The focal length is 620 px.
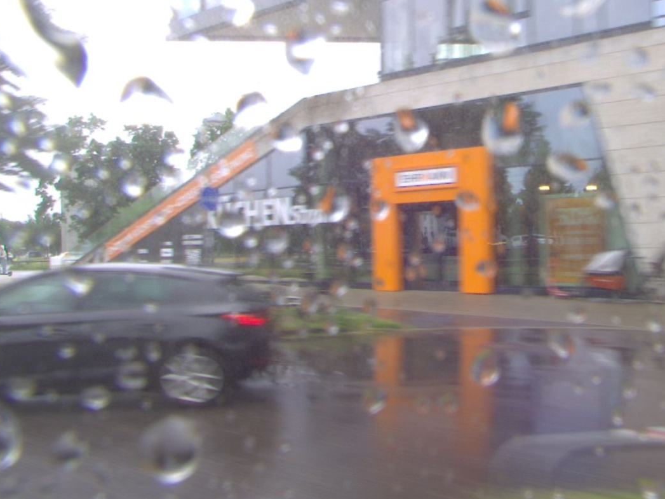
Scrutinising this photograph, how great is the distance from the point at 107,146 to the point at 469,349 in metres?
65.3

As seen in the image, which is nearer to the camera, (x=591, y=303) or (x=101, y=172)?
(x=591, y=303)

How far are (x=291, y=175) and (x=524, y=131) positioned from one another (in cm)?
1473

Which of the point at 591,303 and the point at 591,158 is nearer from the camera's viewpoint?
the point at 591,303

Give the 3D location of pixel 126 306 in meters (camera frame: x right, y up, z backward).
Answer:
(-1.99, -0.54, -6.61)

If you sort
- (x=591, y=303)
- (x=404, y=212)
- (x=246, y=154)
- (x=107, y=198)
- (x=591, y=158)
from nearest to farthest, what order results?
(x=591, y=303)
(x=591, y=158)
(x=404, y=212)
(x=246, y=154)
(x=107, y=198)

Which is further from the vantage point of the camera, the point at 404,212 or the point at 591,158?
the point at 404,212

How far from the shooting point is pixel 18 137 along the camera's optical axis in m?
15.2

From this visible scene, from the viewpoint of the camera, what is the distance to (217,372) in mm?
6496

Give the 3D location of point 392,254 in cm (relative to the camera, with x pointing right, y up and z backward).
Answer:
(192, -15, -1938)

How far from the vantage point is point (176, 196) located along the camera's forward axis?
28.3 metres

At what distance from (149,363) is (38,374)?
98 cm

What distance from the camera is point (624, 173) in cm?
1491

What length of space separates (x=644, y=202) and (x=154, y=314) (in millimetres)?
12552

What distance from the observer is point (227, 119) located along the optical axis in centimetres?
1593

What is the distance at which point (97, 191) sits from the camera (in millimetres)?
73290

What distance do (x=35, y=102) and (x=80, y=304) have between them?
11.5 metres

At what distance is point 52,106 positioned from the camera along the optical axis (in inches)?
648

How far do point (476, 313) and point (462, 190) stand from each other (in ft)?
16.8

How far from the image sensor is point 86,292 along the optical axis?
22.1ft

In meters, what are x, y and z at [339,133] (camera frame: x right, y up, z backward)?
(0.56, 6.71, -38.30)

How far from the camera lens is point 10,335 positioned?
21.4 ft

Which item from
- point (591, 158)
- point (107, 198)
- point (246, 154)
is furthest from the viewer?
point (107, 198)
